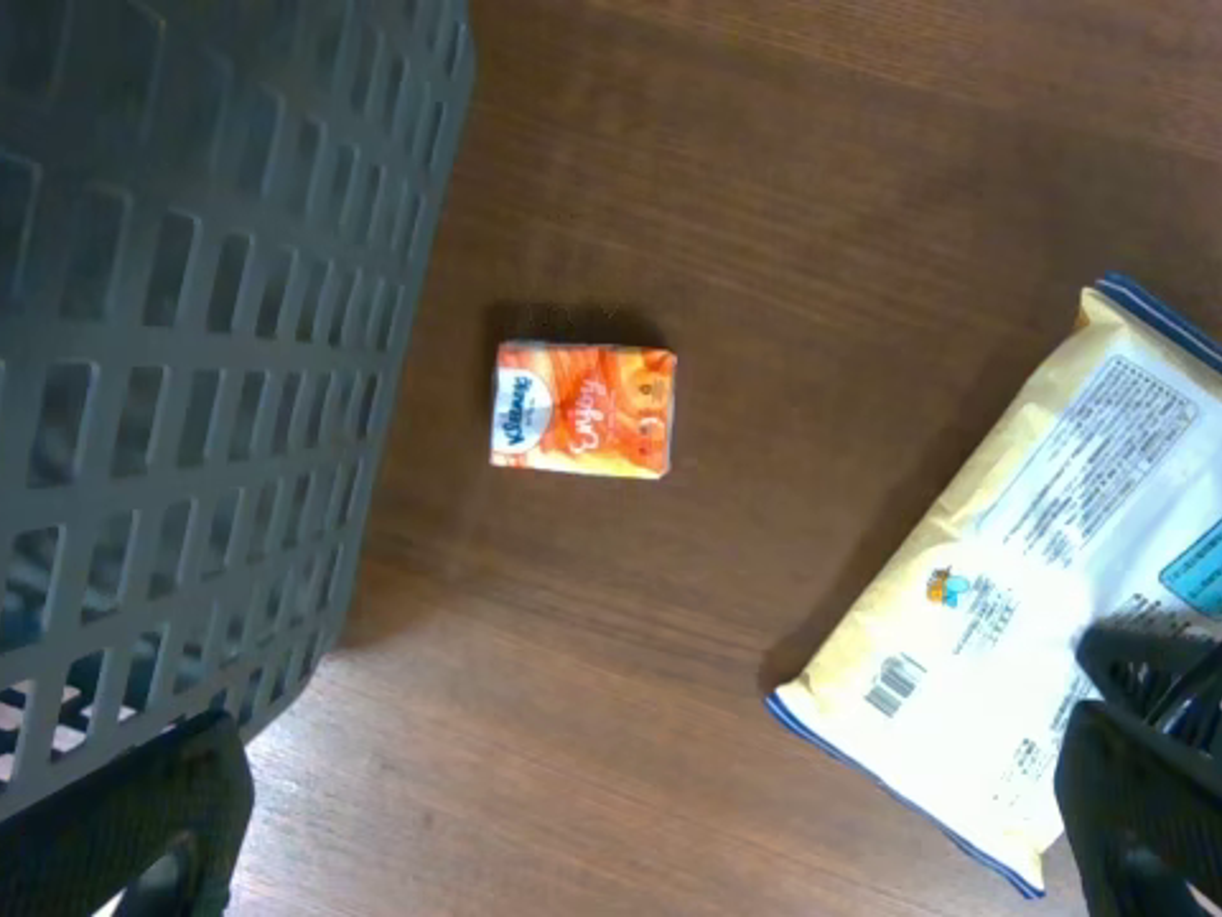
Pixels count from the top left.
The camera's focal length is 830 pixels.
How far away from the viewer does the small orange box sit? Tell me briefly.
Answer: From the viewpoint of this photo, the small orange box is 13.5in away.
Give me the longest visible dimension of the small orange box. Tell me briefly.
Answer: The object referred to as the small orange box is roughly 3.0in long.
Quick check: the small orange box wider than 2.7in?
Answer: No
